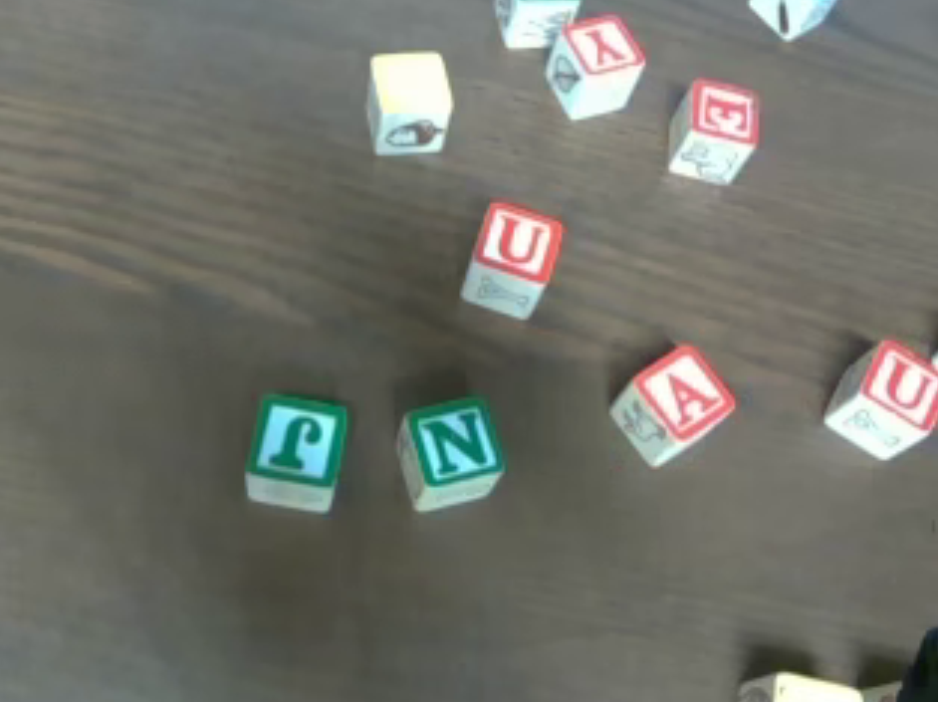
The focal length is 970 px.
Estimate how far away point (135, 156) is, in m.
0.404
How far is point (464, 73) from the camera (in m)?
0.447
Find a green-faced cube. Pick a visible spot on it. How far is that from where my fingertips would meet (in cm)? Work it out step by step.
Where the fingertips would meet: at (416, 685), depth ≈ 9.5 cm
Green-faced cube: at (294, 458), depth ≈ 32.6 cm
Forward = object depth − fingertip depth = 32.6 − 9.5 = 23.1 cm
Right of the fingertips ≈ -4.3 cm
Down from the fingertips ≈ 0.5 cm
Distance = √(forward² + right² + down²) = √(23.1² + (-4.3)² + 0.5²) = 23.5 cm
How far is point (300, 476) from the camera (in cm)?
32.4
